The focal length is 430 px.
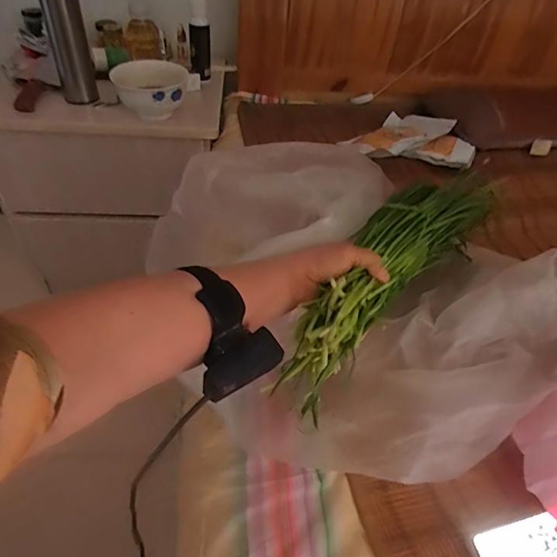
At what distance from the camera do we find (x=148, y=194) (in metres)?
0.895

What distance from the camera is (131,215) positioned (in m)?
0.922

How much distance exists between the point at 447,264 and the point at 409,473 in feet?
1.180

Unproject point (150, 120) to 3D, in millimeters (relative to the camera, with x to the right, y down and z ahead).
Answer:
(-208, -257, 705)

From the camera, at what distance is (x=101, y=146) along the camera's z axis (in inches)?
29.60

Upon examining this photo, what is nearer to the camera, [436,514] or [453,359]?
[436,514]

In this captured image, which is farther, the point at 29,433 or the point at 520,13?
the point at 520,13

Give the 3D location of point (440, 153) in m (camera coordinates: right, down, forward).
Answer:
(0.312, -0.240, 0.839)

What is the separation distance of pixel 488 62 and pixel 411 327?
2.579 feet

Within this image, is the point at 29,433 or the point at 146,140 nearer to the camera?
the point at 29,433

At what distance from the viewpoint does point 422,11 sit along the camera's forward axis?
0.893 metres

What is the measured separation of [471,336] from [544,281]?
3.76 inches

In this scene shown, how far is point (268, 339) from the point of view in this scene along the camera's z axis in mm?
372

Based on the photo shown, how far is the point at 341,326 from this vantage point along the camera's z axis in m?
0.402

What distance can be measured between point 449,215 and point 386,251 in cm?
10.2

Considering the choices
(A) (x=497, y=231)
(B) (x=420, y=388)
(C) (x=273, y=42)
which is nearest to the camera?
(B) (x=420, y=388)

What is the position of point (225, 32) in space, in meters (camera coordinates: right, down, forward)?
(-0.101, -0.468, 0.826)

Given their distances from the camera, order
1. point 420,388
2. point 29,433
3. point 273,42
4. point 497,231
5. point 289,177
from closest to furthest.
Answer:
1. point 29,433
2. point 420,388
3. point 289,177
4. point 497,231
5. point 273,42

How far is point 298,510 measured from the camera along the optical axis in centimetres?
42.0

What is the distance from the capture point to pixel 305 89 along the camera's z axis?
95.1cm

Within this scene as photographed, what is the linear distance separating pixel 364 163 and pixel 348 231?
17.1 centimetres

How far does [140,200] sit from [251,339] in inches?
25.53

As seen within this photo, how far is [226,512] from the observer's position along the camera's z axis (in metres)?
0.423
